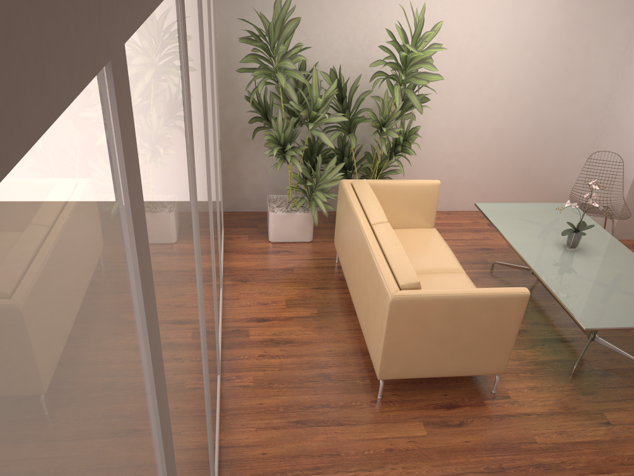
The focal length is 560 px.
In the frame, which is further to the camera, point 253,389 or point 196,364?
point 253,389

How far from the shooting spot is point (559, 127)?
594cm

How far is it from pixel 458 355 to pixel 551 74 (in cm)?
352

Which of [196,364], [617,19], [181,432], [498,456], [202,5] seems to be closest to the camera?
[181,432]

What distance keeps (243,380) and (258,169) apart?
2674 mm

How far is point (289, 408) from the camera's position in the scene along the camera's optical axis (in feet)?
11.2

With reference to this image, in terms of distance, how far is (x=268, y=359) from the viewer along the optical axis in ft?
12.5

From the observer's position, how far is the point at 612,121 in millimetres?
5848

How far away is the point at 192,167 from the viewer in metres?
1.77

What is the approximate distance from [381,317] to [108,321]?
2.84m

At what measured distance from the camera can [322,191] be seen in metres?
5.27

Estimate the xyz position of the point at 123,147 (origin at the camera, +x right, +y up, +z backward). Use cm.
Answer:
(-24, 11, -69)

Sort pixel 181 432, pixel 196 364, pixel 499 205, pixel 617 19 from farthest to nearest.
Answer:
pixel 617 19, pixel 499 205, pixel 196 364, pixel 181 432

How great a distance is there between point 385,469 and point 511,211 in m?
2.76

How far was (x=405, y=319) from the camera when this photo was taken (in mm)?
3245

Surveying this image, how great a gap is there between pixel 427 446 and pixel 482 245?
9.17 ft

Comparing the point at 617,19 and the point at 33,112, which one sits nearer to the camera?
the point at 33,112

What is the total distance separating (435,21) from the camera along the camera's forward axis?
530 cm

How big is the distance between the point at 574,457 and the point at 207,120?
9.19 feet

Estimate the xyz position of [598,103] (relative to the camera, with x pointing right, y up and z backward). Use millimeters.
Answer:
(2875, 1365, -5868)

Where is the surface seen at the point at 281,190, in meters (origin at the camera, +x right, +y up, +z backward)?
(-0.37, 0.48, -5.86)

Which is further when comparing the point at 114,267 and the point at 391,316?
the point at 391,316

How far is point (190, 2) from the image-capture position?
1955 millimetres
